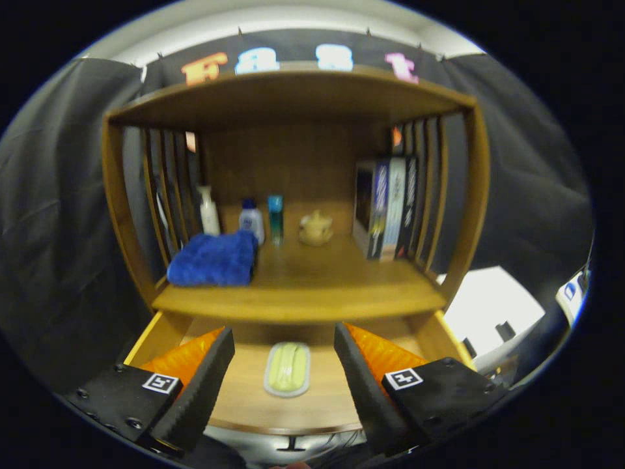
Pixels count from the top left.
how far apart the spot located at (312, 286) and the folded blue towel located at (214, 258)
20.1 centimetres.

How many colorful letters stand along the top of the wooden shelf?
Four letters.

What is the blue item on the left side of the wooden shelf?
It is a folded blue towel.

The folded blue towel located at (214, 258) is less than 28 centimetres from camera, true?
No.

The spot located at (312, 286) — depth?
38.7 centimetres.

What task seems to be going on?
The gripper seems to be reaching toward the pale green and white item in the open drawer, perhaps to pick it up or after placing it there.

